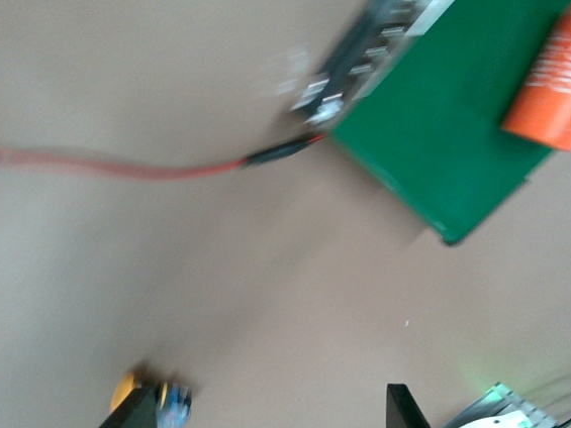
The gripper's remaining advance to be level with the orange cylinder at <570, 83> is 10 cm.
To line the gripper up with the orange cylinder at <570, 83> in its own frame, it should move 19 cm to the right and 16 cm up.
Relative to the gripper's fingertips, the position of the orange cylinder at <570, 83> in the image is higher.
